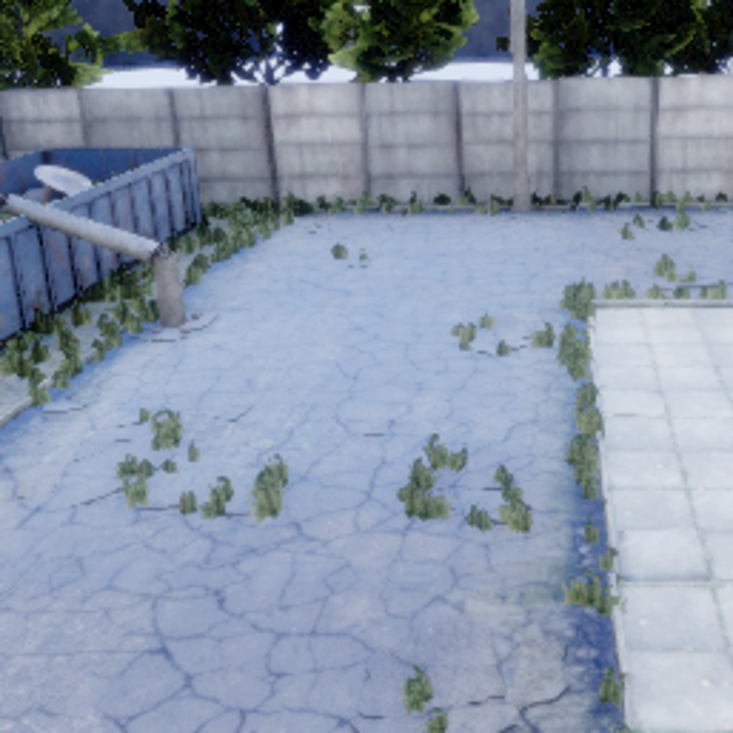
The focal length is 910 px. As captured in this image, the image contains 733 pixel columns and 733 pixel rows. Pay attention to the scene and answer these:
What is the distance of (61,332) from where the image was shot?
58.1 feet

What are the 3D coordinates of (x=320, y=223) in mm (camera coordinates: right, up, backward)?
(-1175, 4161, -26019)

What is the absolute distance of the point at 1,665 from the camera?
9.74 metres

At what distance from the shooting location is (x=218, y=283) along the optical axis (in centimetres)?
2125

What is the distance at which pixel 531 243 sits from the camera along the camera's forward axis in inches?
894

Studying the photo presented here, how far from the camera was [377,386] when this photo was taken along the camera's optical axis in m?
15.1

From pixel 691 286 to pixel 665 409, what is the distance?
237 inches

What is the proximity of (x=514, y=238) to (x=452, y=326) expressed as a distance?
267 inches

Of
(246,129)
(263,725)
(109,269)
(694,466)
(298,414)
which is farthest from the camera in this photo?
(246,129)

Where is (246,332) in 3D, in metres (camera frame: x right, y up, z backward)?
(-2.18, 0.77, -18.06)

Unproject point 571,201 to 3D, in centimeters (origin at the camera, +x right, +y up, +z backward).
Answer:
(629, 508, -2674)

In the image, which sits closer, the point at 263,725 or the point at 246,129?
the point at 263,725

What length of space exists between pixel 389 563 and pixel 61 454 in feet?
18.5

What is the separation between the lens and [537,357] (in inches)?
618

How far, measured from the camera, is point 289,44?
32487mm

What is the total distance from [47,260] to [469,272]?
345 inches

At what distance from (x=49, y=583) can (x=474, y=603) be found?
468cm

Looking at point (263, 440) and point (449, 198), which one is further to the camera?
point (449, 198)

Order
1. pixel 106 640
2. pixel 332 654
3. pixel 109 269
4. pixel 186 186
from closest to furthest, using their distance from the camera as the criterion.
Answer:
pixel 332 654 → pixel 106 640 → pixel 109 269 → pixel 186 186

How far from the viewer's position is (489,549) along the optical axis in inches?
418

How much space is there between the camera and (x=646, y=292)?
17.9 m

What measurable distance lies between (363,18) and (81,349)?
13.9 metres
